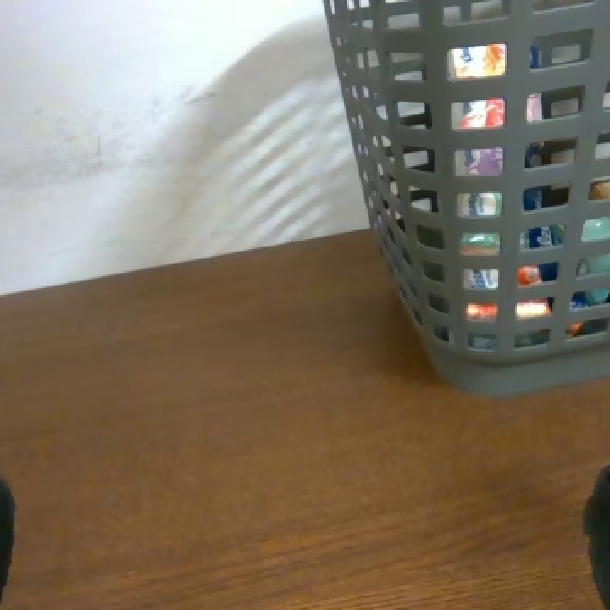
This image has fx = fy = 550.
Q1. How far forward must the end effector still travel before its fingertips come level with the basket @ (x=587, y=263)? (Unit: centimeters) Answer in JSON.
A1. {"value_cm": 21.7}

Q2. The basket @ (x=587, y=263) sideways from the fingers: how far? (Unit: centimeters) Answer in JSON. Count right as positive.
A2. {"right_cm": 15.1}

